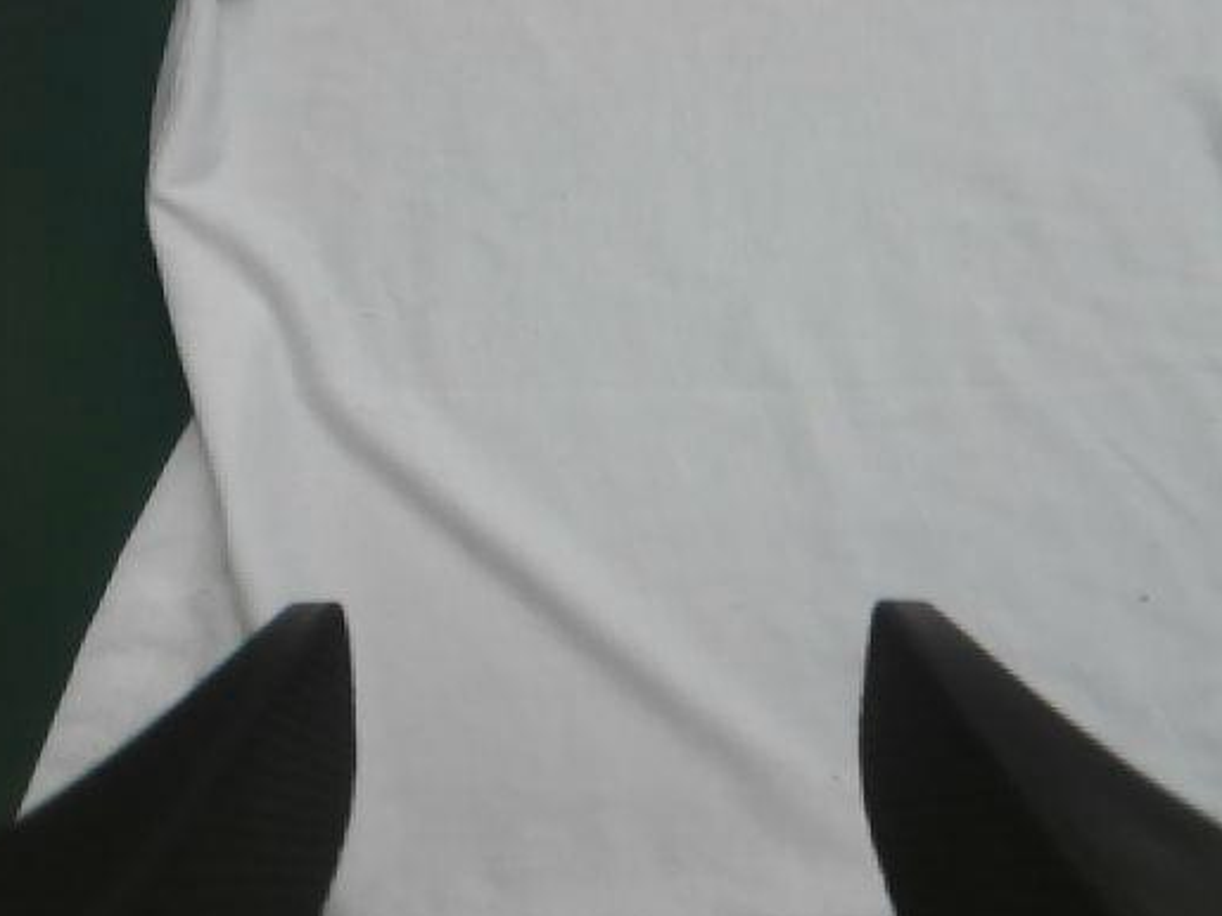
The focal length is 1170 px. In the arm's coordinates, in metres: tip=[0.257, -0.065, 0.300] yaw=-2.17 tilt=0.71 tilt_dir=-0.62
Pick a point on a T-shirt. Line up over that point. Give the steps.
T-shirt: at (758, 293)
Spot straight below the gripper: (607, 759)
Offset right in the image: about 0.053 m
Offset up in the image: about 0.142 m
Image right, in the arm's axes = (cos(yaw), sin(yaw)) = (cos(-2.17), sin(-2.17)) = (-0.564, -0.826)
Image up, in the arm's axes = (-sin(yaw), cos(yaw)) = (0.826, -0.564)
Move = offset right * image right + offset up * image up = 0.053 * (-0.564, -0.826) + 0.142 * (0.826, -0.564) = (0.087, -0.124) m
Target = tip + move = (0.257, -0.065) + (0.087, -0.124) = (0.344, -0.189) m
Distance to move = sqrt(0.087^2 + (-0.124)^2) = 0.151 m
Already lined up (within 0.02 m)? 0.151 >= 0.02, so no
